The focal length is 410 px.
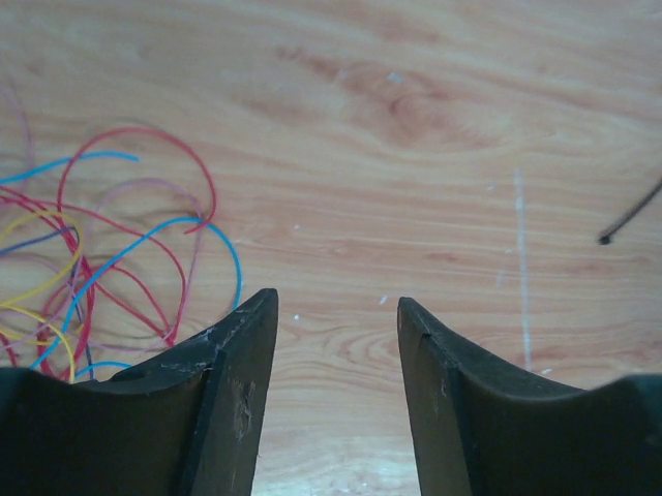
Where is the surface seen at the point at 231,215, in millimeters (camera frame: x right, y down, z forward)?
(-68, -23, 260)

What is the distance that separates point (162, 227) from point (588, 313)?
35.3 cm

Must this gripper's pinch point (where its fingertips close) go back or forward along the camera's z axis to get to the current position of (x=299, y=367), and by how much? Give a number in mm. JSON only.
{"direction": "forward", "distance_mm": 126}

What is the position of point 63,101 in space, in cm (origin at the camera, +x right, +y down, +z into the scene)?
(-15.8, -8.7, 23.0)

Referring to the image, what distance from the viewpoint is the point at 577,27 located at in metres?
0.34

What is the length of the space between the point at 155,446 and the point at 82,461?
0.01 m

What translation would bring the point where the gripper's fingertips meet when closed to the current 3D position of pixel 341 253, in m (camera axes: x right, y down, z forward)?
(0.004, -0.017, 0.134)

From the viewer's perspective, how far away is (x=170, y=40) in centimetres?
24.7

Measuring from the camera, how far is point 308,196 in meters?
0.28

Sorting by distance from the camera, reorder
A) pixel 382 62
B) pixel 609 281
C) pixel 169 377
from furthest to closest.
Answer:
pixel 609 281, pixel 382 62, pixel 169 377

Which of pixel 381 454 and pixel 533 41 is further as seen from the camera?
pixel 533 41

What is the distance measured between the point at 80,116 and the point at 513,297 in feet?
1.08

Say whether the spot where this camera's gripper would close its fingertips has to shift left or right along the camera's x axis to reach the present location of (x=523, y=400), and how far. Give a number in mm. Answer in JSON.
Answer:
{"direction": "right", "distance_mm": 23}

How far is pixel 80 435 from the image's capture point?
0.144 feet

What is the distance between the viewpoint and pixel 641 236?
1.224ft

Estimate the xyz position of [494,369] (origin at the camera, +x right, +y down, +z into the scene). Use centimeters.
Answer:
(3.2, 2.4, 8.0)

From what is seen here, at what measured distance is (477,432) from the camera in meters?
0.06

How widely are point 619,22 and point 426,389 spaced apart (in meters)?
0.42

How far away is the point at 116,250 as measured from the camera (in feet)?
0.79

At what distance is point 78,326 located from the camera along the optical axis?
23.5 cm

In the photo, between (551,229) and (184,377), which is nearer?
(184,377)

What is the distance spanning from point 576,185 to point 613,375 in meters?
0.18

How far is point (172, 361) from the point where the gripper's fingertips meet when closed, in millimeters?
74

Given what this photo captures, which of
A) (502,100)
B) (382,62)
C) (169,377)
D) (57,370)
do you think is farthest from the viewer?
(502,100)

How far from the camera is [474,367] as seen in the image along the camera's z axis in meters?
0.08

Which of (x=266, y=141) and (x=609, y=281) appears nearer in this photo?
(x=266, y=141)

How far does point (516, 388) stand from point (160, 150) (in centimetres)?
24.2
